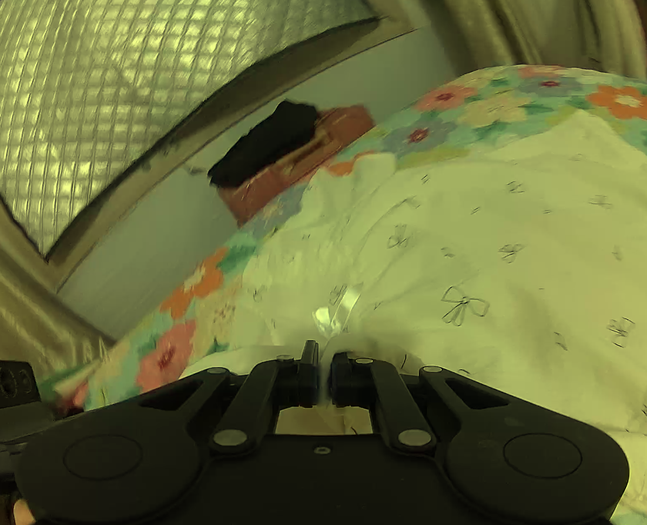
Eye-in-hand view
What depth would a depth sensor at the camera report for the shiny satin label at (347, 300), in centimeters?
approximately 31.2 cm
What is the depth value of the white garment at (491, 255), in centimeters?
approximately 25.7 cm
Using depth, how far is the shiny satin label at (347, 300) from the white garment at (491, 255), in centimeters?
approximately 14.8 cm
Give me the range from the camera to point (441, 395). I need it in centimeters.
approximately 7.1 cm
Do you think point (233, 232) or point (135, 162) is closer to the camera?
point (135, 162)
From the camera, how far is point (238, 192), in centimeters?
approximately 67.5 cm
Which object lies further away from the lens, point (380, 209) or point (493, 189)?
point (380, 209)
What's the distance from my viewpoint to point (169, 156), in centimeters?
approximately 83.6 cm
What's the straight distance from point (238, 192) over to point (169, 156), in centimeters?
approximately 36.5 cm
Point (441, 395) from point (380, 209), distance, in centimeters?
approximately 34.7 cm
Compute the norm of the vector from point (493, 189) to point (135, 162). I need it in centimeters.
approximately 93.0 cm
